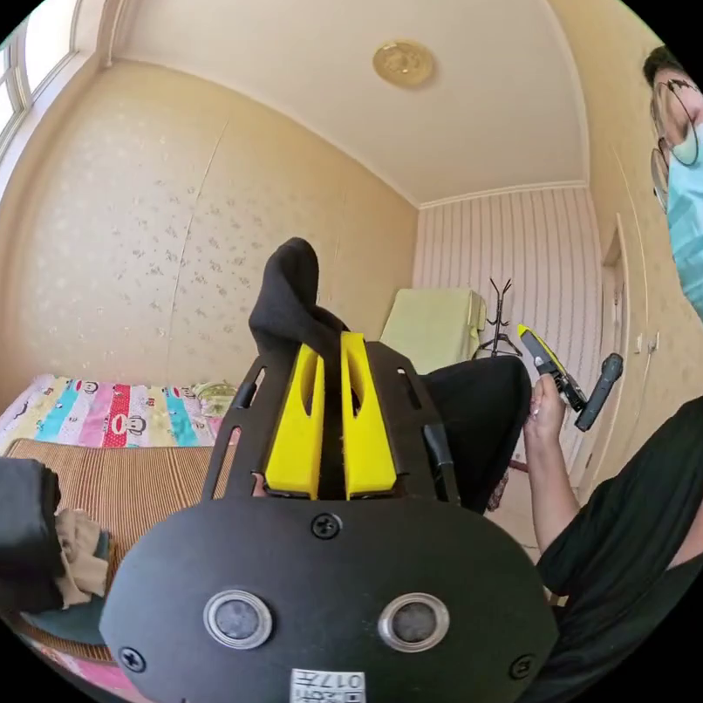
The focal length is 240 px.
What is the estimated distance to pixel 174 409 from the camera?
122.5cm

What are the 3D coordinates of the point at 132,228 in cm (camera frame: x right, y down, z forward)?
(-153.3, -84.2, 114.6)

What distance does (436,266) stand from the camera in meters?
2.787

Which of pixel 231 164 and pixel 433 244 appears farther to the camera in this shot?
pixel 433 244

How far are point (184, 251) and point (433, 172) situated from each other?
2.632 m

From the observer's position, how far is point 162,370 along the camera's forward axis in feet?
4.832

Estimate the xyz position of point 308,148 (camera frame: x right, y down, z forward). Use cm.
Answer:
(-39.1, -191.6, 181.9)

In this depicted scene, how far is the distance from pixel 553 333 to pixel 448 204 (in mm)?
1983

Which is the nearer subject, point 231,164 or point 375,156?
point 231,164

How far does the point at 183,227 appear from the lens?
1391 mm

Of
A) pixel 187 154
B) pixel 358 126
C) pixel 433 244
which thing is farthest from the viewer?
pixel 433 244

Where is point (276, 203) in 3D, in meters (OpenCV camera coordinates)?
(-0.627, -1.251, 1.793)

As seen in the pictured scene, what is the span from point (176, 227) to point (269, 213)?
30.06 inches

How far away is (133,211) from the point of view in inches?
44.08

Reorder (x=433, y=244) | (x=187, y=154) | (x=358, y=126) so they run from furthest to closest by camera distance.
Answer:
(x=433, y=244) → (x=358, y=126) → (x=187, y=154)

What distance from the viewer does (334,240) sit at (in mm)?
2213

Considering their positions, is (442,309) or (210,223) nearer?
(210,223)

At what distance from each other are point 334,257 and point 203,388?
1.636m

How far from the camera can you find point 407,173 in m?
2.325

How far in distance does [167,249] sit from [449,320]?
8.285ft

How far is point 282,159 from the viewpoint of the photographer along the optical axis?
1.707 meters

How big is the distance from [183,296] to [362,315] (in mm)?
1731

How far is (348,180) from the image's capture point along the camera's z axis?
7.107 feet
